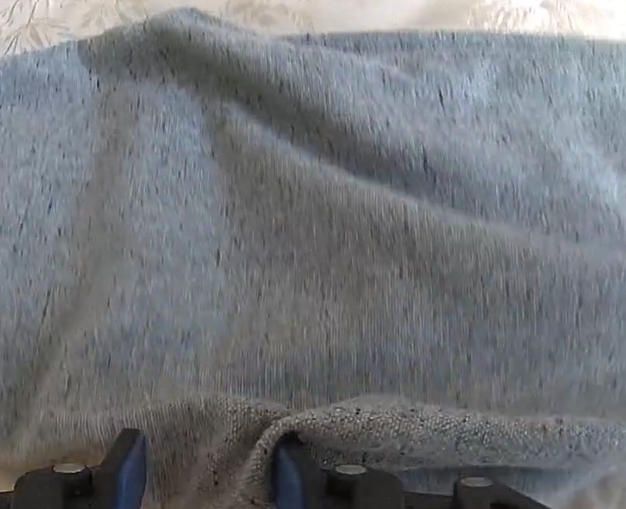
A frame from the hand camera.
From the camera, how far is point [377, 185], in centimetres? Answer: I'd estimate 23.7 centimetres.
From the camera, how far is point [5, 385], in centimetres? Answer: I'd estimate 20.0 centimetres.
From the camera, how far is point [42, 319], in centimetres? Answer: I'd estimate 21.3 centimetres.
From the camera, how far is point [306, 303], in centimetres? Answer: I'd estimate 20.7 centimetres.
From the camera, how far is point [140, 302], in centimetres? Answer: I'd estimate 20.8 centimetres.
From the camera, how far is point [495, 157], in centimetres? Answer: I'd estimate 24.6 centimetres.
